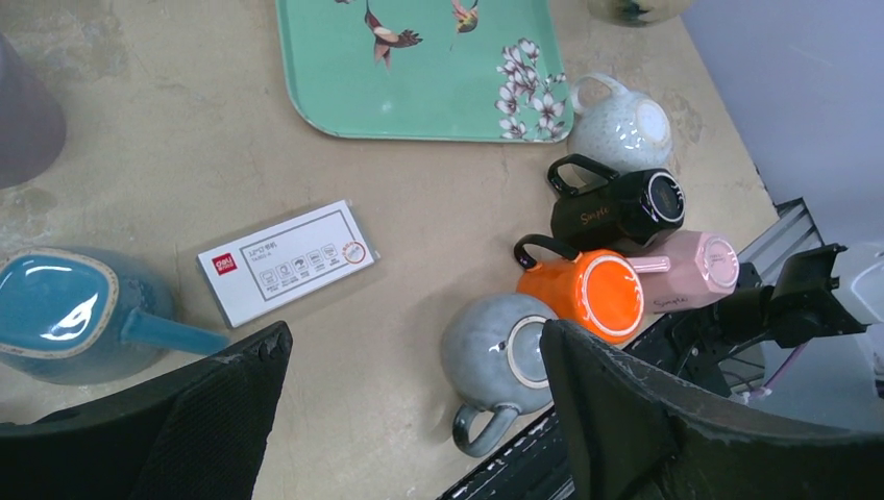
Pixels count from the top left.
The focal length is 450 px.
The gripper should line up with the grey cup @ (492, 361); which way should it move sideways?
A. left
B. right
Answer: B
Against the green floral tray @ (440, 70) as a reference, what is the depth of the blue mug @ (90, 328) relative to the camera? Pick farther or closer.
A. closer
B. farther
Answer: A
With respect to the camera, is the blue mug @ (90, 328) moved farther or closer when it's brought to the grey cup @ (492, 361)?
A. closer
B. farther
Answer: B
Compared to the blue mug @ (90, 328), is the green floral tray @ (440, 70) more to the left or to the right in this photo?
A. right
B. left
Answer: A
